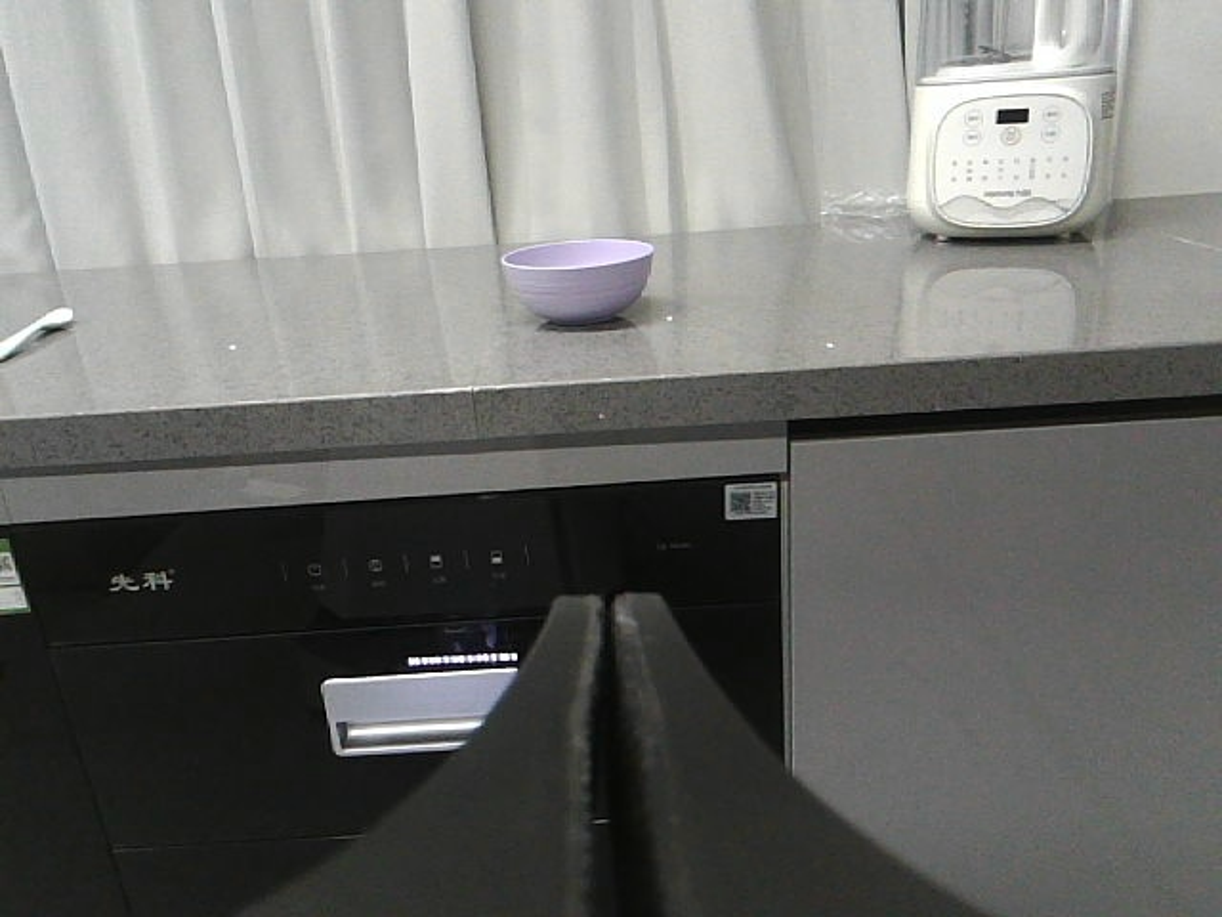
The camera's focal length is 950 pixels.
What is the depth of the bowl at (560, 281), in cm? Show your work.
Real size ~ 11.6 cm
Endpoints: (508, 281), (646, 281)
Size in the image = 646 - 508 = 138 px
Depth = focal length * real size / size in the image = 950 * 11.6 / 138 = 79.9 cm
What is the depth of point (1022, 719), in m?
0.790
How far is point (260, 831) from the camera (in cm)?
84.3
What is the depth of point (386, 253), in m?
1.280
